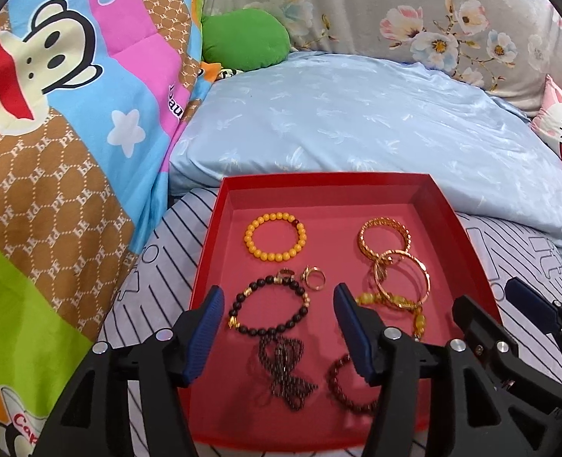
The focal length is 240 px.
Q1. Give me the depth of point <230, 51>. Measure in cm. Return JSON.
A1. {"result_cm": 58.8}

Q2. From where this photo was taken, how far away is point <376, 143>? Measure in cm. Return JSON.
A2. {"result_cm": 30.2}

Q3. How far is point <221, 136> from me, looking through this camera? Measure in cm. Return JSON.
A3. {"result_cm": 32.6}

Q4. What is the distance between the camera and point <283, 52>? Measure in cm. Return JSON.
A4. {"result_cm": 69.5}

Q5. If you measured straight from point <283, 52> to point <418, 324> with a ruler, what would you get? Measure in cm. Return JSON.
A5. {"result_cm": 91.1}

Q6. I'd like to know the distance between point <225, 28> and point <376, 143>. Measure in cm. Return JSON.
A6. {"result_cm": 68.6}

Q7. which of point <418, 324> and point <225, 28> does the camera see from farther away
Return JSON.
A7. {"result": "point <225, 28>"}

